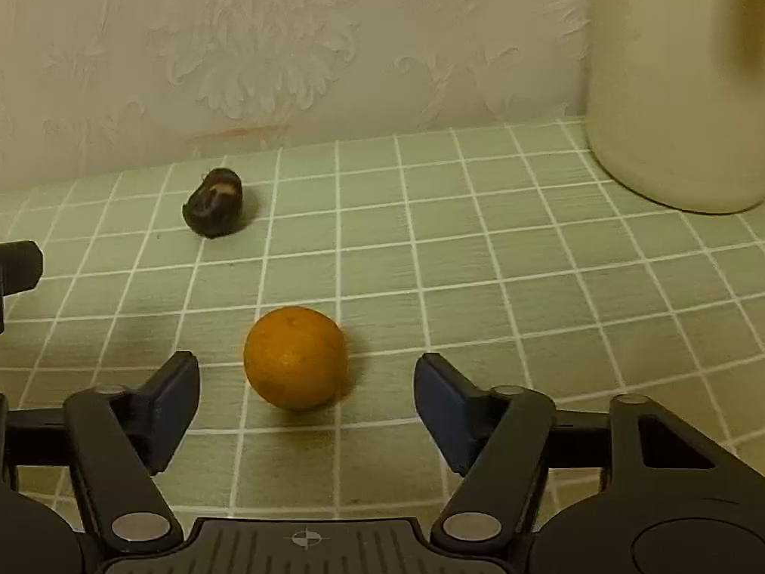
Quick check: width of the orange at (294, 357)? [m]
0.041 m.
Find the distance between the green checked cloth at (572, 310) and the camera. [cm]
22.9 cm.
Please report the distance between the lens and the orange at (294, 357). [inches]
7.9 in.
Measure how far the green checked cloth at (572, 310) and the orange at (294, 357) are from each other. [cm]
12.5 cm.
